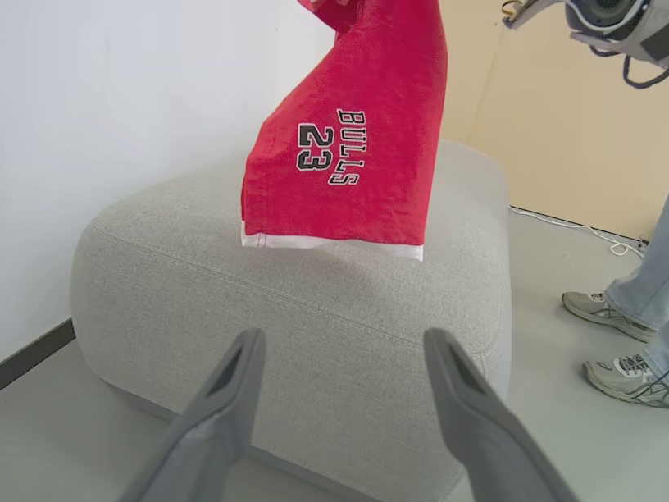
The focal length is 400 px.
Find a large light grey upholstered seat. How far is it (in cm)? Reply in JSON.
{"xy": [176, 288], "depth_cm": 44.5}
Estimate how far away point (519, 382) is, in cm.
88.5
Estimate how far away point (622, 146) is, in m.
1.662
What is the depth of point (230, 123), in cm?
101.2
